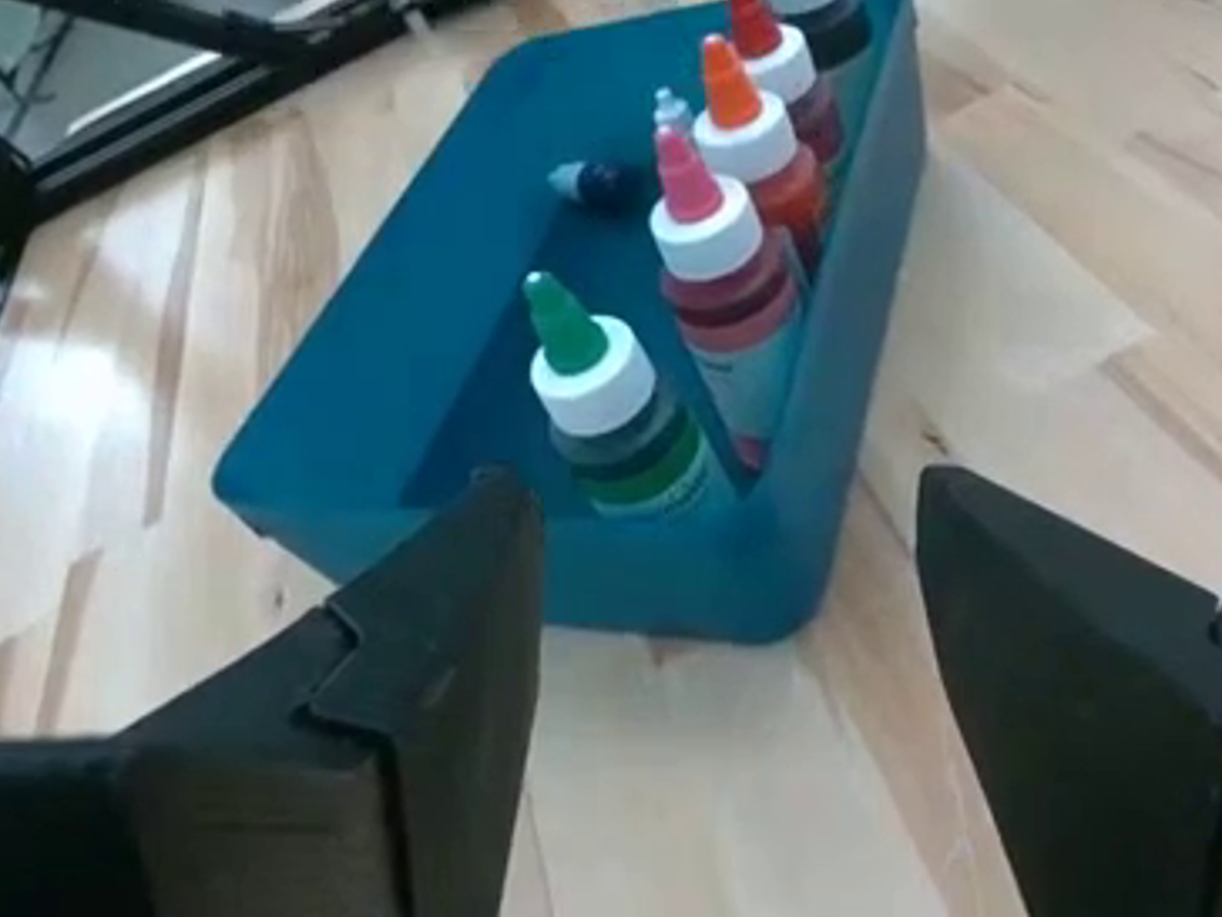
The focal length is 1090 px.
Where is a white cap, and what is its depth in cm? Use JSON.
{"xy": [599, 398], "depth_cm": 25.4}
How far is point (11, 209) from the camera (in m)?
0.746
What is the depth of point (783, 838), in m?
0.261
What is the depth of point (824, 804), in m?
0.263
